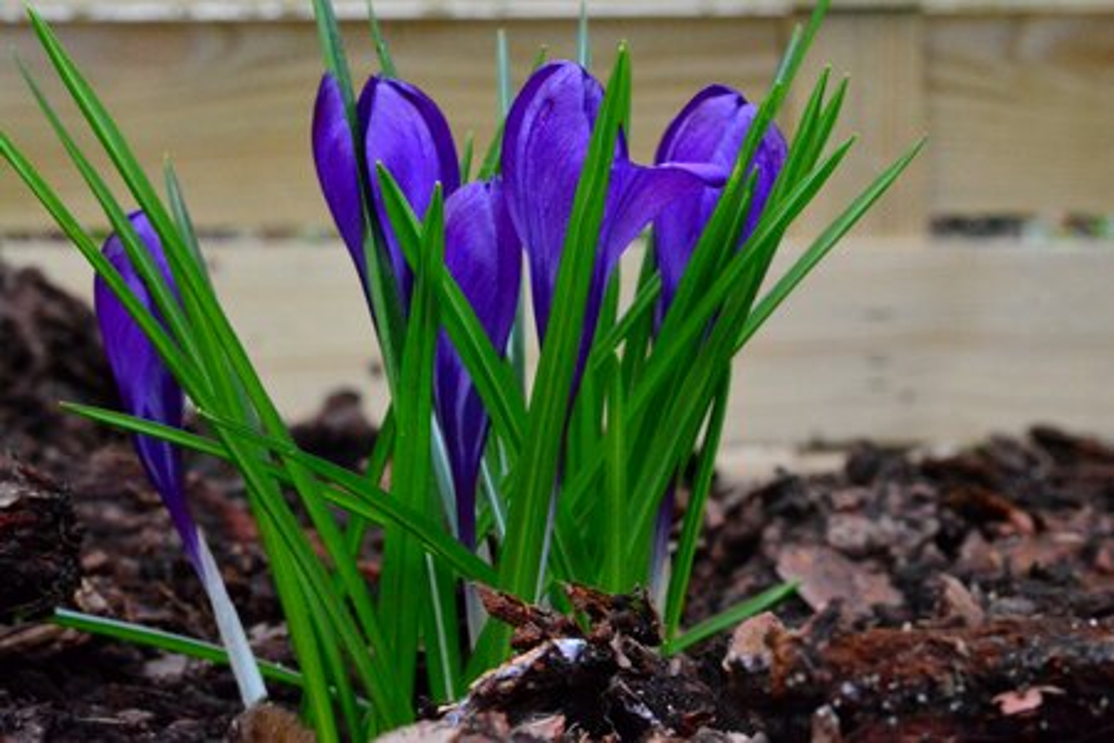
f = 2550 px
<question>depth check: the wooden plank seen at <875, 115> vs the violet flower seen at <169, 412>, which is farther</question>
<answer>The wooden plank.</answer>
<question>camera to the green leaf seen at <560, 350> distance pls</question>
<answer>About 18.0 inches.</answer>
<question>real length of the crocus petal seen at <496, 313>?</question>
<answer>About 2.6 inches.</answer>
